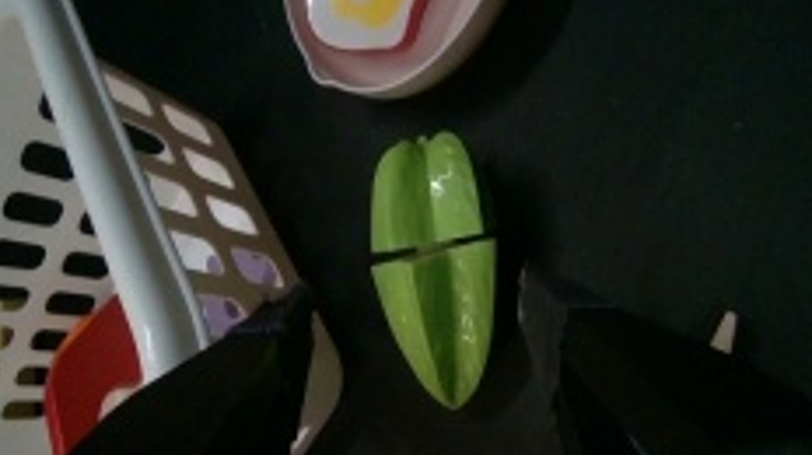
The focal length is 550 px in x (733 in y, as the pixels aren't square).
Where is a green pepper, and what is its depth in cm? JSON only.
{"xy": [435, 264], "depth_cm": 20.1}
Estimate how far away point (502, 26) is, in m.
0.236
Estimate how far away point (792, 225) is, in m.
0.172
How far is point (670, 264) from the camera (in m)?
0.192
